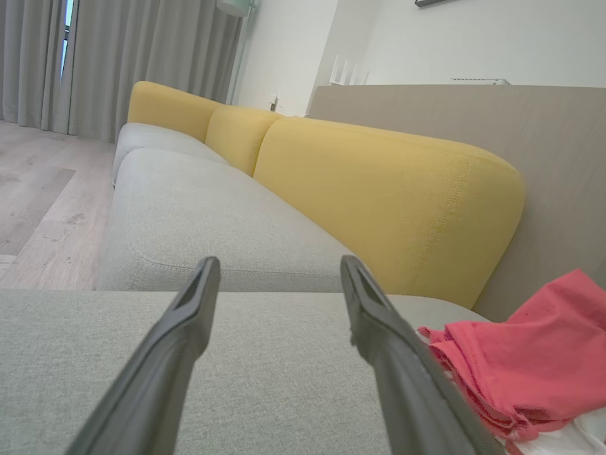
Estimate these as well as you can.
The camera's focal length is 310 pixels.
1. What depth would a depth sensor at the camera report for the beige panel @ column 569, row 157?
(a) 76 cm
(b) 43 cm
(a)
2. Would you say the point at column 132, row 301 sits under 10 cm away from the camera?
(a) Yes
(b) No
(b)
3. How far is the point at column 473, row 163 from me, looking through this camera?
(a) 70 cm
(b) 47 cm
(a)
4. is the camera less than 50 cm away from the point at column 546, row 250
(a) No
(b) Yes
(a)
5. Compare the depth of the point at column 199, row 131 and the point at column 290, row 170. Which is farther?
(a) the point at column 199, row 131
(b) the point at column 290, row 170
(a)
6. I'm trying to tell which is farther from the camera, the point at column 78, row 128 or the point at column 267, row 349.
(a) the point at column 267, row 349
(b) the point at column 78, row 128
(b)
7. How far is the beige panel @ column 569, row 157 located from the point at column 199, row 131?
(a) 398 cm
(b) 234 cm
(b)
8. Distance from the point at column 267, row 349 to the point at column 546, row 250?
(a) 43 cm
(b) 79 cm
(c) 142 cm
(b)
